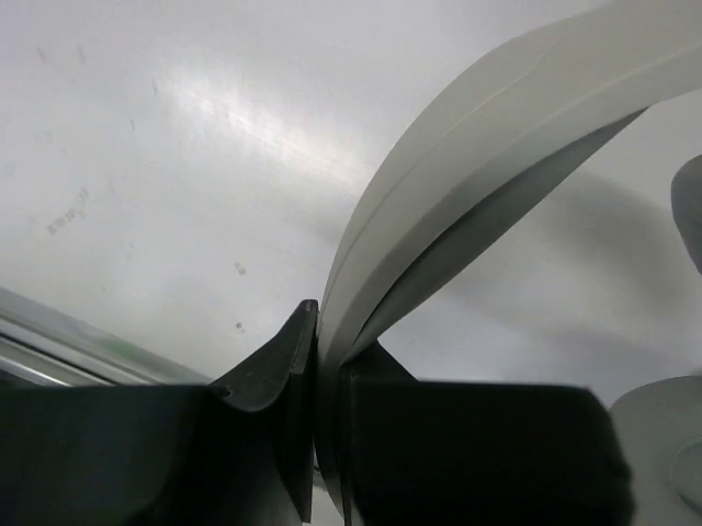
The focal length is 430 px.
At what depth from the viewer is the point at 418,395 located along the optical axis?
33mm

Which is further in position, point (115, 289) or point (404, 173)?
point (115, 289)

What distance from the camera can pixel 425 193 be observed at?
7.8 centimetres

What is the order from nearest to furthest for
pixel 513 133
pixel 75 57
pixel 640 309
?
pixel 513 133
pixel 75 57
pixel 640 309

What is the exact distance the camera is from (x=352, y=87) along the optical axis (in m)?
0.299

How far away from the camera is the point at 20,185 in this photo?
0.306 meters

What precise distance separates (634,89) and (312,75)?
26.5cm

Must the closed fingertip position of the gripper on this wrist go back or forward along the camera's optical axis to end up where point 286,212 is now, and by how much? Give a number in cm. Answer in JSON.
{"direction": "forward", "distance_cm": 16.0}

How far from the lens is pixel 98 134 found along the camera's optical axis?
0.302 meters

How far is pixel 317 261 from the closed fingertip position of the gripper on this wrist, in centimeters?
16.7

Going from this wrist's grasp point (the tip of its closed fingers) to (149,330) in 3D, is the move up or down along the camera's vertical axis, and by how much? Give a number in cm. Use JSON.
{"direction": "down", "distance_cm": 3.1}

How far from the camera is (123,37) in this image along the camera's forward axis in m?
0.294

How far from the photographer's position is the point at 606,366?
32.4 centimetres

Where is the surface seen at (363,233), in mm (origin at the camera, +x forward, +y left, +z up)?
(87, -3, 7)

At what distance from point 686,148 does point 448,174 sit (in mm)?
327

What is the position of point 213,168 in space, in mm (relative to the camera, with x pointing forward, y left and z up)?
(305, 98, 70)

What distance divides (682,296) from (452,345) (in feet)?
0.577

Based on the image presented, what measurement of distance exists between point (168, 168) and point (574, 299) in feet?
1.019

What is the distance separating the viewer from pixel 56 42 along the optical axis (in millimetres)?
294

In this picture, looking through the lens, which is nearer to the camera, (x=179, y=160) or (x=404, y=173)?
(x=404, y=173)

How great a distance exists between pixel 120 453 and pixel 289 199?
286 millimetres

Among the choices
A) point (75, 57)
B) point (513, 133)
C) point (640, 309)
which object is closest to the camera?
point (513, 133)

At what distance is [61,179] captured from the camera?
0.306 meters

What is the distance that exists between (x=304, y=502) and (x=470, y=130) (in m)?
0.077

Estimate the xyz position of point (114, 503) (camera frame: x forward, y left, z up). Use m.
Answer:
(0.028, 0.016, -0.016)

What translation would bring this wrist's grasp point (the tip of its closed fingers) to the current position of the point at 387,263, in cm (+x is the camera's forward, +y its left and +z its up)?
(-6.8, -1.3, 1.7)
